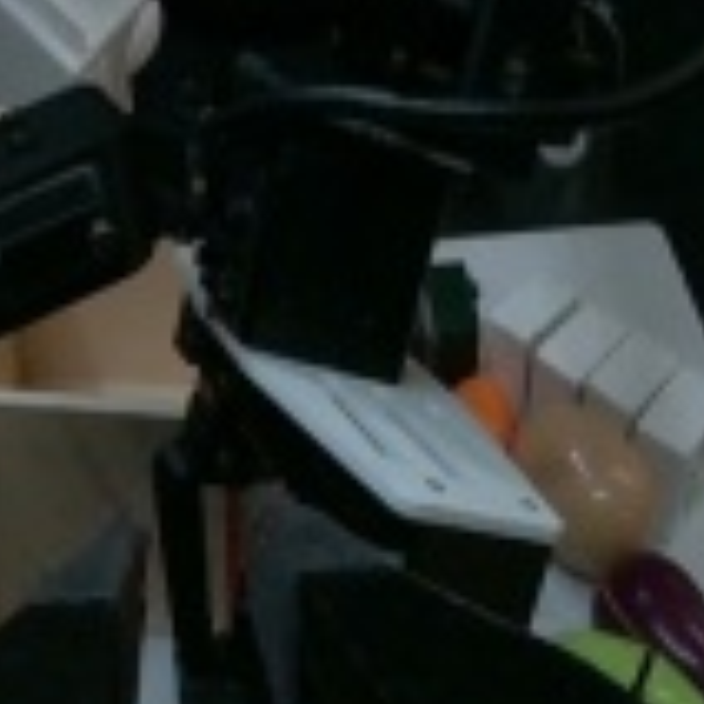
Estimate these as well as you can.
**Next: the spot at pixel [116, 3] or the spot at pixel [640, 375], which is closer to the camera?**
It's the spot at pixel [640, 375].

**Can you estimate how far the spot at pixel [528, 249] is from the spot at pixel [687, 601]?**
Looks like 20.4 cm.

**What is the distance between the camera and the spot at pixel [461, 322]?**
Depth: 44.1 cm.

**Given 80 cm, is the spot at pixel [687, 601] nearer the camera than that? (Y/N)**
Y.

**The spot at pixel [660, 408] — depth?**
41.2 cm, roughly.

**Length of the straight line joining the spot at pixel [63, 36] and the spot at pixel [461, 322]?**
I get 20.3 cm.

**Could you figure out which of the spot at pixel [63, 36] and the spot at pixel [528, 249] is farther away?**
The spot at pixel [528, 249].

